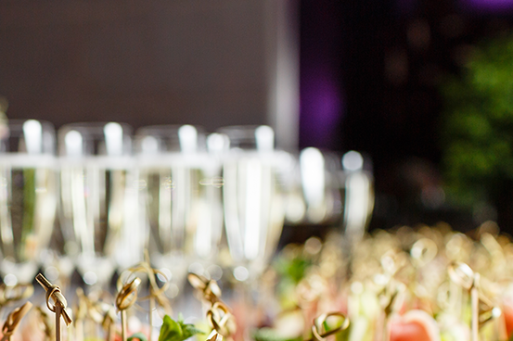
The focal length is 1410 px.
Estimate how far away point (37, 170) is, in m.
1.185
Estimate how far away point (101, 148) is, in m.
1.220
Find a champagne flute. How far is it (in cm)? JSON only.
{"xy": [99, 200], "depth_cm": 121.9}
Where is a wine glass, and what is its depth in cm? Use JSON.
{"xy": [180, 199], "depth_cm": 123.5}
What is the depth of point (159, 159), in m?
1.238
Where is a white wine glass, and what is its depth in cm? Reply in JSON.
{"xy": [20, 195], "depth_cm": 119.0}
